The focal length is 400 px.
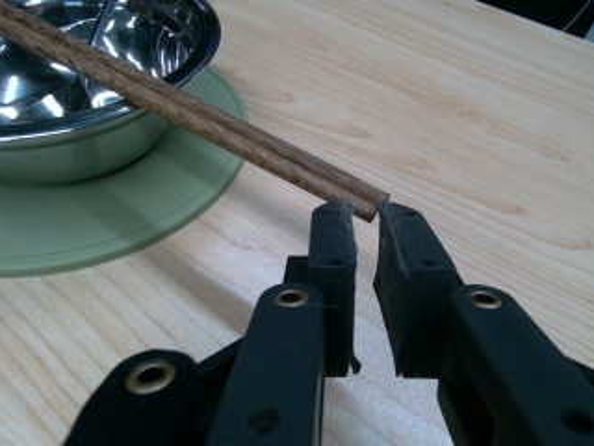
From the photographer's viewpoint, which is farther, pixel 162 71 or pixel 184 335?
pixel 162 71

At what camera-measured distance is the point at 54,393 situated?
0.12 metres

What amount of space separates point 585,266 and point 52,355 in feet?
0.67

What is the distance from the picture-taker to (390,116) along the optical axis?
0.22 m

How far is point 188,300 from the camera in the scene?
0.15 metres

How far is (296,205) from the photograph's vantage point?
17.8cm

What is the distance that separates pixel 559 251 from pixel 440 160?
70 mm

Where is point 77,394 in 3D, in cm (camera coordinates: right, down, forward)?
(-6.5, 5.1, 12.4)

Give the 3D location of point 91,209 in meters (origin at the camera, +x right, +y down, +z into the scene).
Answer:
(-0.080, -0.005, 0.164)

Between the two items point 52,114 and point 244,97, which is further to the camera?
point 244,97

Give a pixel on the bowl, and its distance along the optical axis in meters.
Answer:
[49, 155], 0.143 meters

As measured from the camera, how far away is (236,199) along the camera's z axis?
17.8 cm

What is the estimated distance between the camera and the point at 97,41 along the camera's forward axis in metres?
0.20

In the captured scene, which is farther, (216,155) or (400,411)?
(216,155)

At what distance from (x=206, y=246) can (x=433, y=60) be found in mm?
206

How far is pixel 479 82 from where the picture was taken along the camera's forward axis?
254mm

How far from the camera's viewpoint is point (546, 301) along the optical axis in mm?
153

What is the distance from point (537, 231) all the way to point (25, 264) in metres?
0.21

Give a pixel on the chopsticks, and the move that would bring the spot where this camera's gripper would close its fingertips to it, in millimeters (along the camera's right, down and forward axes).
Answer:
[195, 116], offset (-48, -38, 11)
